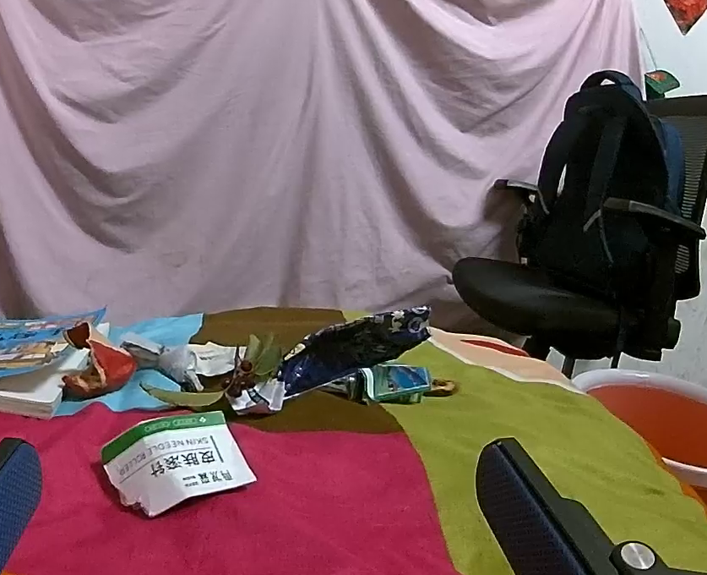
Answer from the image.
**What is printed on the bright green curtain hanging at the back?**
The curtain is pale pink and appears plain.

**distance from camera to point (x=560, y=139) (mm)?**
about 1009 mm

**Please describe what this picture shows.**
Assorted wrappers, packets and other small items lie on a colourful cloth between two dark gripper fingers, with a pale pink curtain and an office chair in the background.

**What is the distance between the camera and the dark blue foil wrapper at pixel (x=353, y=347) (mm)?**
about 361 mm

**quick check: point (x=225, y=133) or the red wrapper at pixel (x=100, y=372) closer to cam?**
the red wrapper at pixel (x=100, y=372)

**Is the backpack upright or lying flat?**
The backpack is upright.

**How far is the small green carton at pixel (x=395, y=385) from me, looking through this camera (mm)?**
about 380 mm

